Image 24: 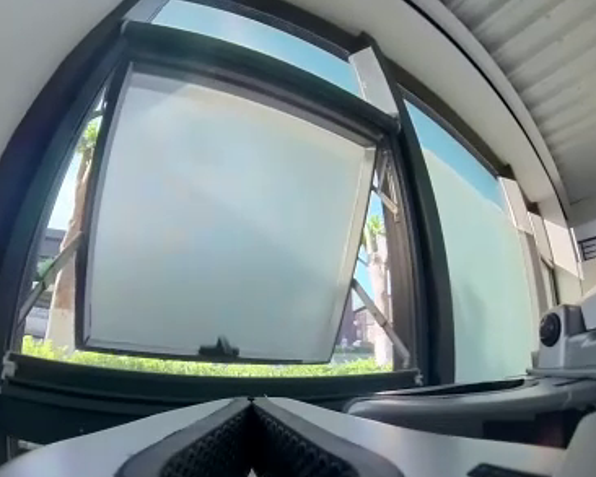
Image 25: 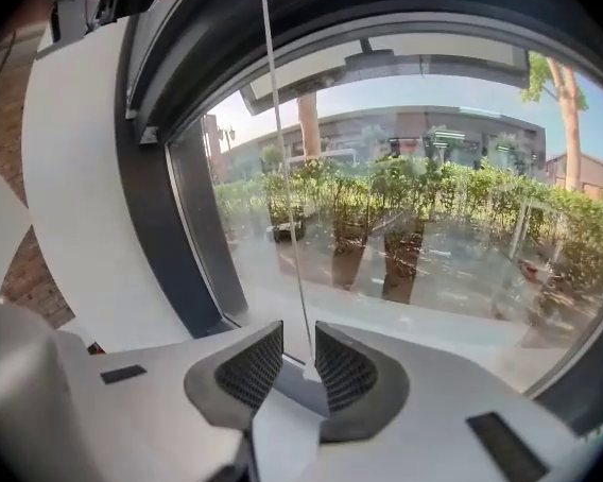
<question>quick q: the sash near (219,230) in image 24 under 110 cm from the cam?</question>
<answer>yes</answer>
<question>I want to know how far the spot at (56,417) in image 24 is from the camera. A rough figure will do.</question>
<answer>That's 17 cm.</answer>
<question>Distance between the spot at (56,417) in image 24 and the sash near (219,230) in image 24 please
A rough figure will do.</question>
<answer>Around 55 cm, point to point.</answer>
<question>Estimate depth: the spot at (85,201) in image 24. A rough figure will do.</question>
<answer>Its depth is about 45 cm.</answer>
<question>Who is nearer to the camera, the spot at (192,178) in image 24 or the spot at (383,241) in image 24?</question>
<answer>The spot at (192,178) in image 24, by the look of it.</answer>
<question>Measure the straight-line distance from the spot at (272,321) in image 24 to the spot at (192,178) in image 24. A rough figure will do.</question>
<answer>Around 48 cm, point to point.</answer>
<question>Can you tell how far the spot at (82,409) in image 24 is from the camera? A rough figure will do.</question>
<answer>It's roughly 19 cm from the lens.</answer>
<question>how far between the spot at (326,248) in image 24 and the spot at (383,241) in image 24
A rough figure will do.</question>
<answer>Approximately 18 cm.</answer>
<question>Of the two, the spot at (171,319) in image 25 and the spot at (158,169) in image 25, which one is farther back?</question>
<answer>It would be the spot at (171,319) in image 25.</answer>
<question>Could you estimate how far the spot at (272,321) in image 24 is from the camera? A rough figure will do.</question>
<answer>Depth: 73 cm.</answer>
